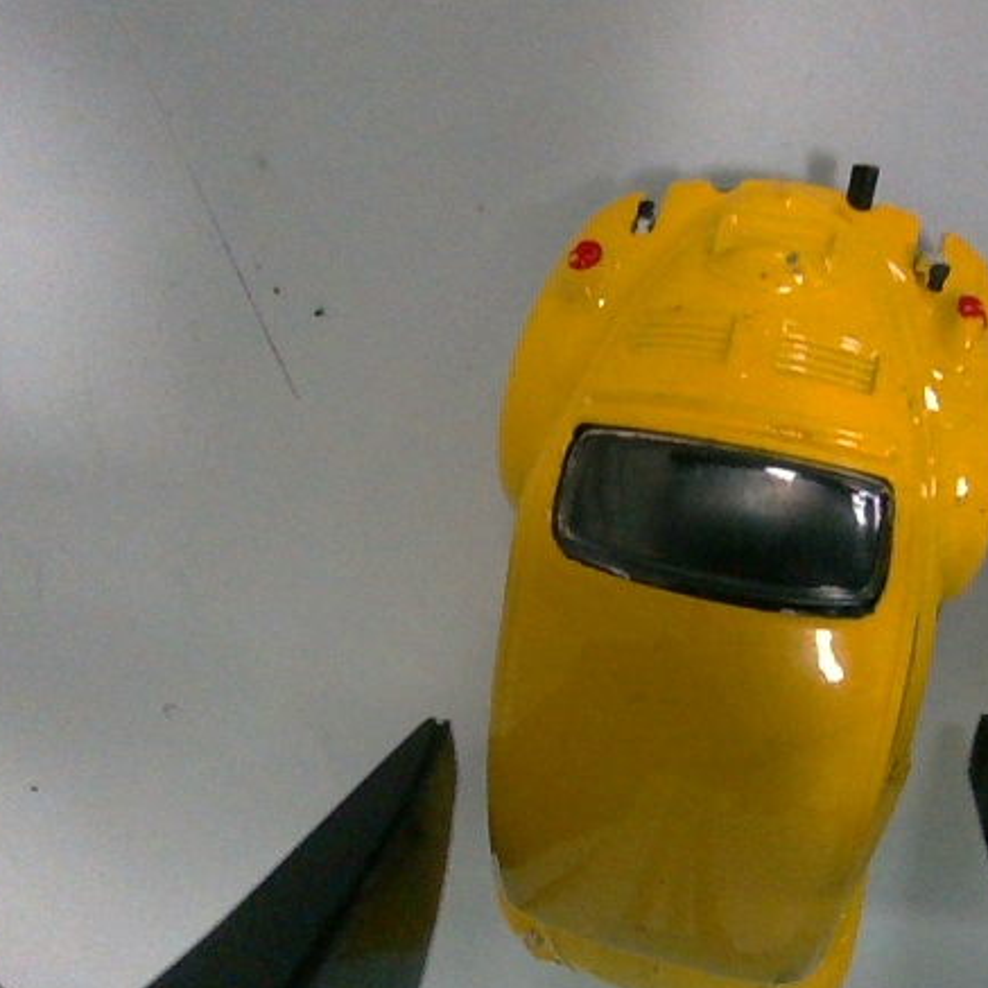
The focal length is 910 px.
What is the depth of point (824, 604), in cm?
7.1
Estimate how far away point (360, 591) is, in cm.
12.4
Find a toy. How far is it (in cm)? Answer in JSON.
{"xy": [731, 656], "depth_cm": 7.2}
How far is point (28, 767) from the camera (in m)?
0.160
